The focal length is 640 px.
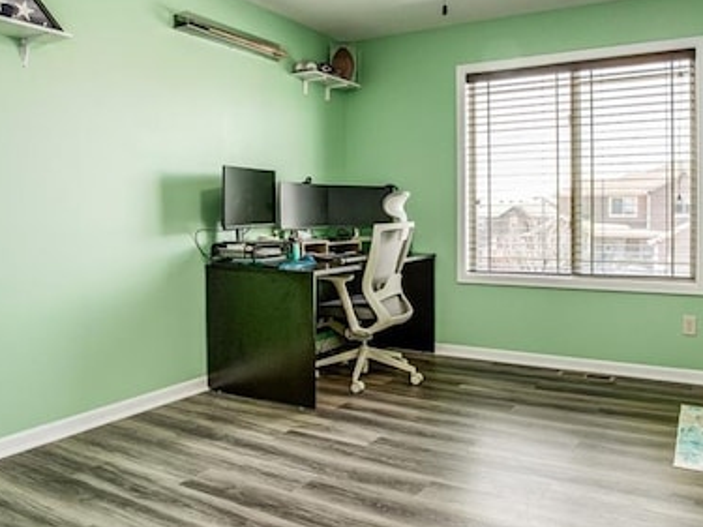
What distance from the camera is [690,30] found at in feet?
12.8

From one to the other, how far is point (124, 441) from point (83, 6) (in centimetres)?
213

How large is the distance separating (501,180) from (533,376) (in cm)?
140

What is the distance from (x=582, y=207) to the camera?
4.39 m

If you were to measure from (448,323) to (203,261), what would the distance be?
6.36ft

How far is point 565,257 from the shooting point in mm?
4479

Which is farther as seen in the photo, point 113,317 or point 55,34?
point 113,317

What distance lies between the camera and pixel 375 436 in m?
3.15

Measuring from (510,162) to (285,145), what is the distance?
163cm

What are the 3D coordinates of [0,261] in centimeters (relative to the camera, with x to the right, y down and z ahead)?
(-155, -1, 283)

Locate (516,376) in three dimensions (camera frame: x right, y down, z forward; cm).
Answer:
(107, 72, 424)

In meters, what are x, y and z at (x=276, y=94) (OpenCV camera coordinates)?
(-0.53, -1.20, 4.44)

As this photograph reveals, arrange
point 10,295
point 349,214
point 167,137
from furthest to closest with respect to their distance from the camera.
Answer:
point 349,214
point 167,137
point 10,295

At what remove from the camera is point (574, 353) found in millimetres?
4411

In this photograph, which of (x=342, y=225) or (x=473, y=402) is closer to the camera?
(x=473, y=402)

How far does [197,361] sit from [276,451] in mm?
1146

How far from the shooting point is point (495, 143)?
4.67m

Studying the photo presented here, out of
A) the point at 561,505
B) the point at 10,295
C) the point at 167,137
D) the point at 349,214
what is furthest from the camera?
the point at 349,214

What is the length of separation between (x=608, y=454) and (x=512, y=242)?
2017 mm

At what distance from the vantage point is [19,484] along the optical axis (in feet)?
8.53

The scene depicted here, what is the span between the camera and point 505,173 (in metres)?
4.64

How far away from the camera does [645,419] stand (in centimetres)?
337

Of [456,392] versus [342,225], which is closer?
[456,392]
